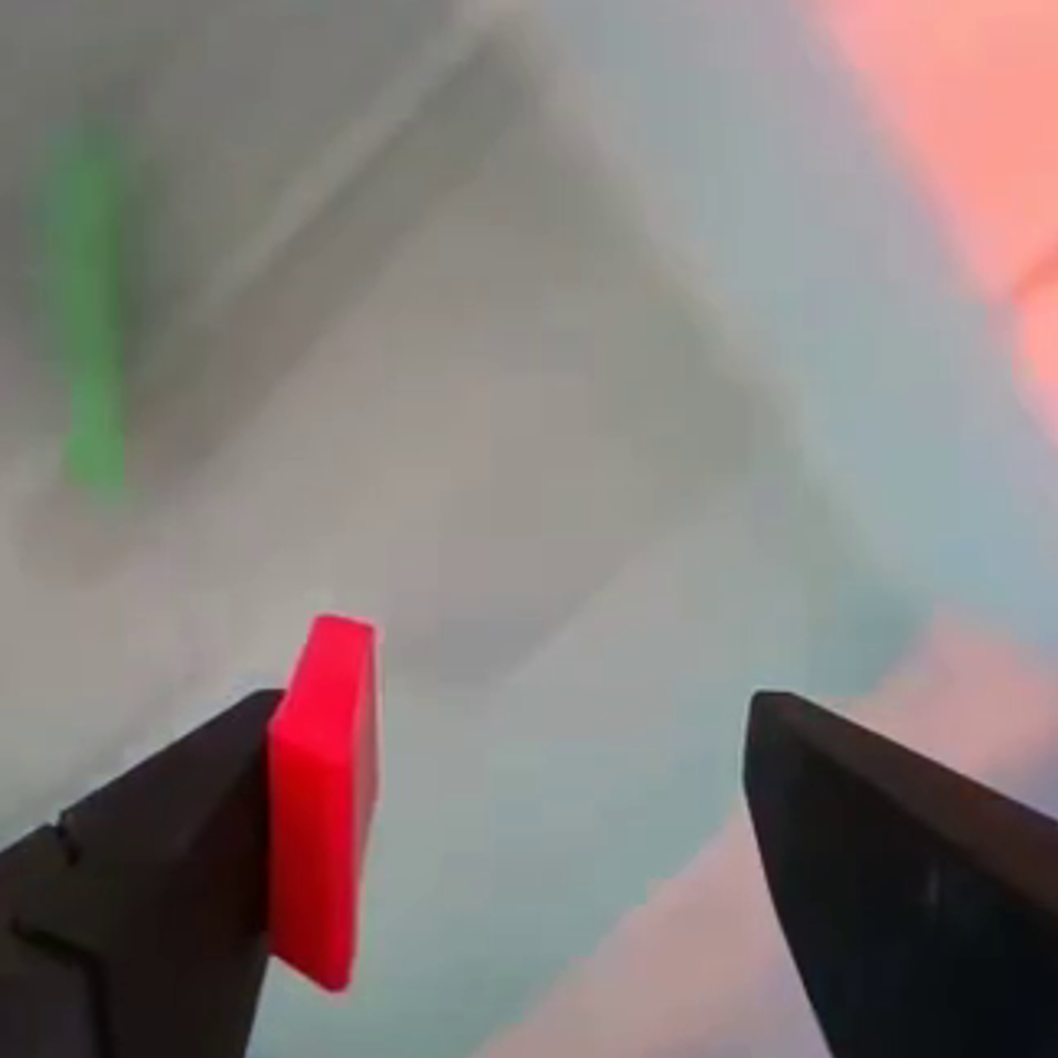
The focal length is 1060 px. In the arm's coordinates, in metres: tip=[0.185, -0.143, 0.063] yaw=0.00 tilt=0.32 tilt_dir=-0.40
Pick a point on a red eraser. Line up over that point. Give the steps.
Red eraser: pixel (331, 866)
Where the gripper would land: (366, 468)
Offset right in the picture ≈ -0.025 m
Offset up in the picture ≈ 0.004 m
Picture right, in the arm's axes = (cos(yaw), sin(yaw)) = (cos(0.00), sin(0.00)) = (1.000, 0.000)
Picture up, in the arm's axes = (-sin(yaw), cos(yaw)) = (0.000, 1.000)
Move = offset right × picture right + offset up × picture up = -0.025 × (1.000, 0.000) + 0.004 × (0.000, 1.000) = (-0.025, 0.004) m
Goal = tip + move = (0.185, -0.143) + (-0.025, 0.004) = (0.160, -0.139) m
Length of the move = √((-0.025)² + 0.004²) = 0.025 m
Lined up to begin with (within 0.02 m)? 0.025 ≥ 0.02, so no
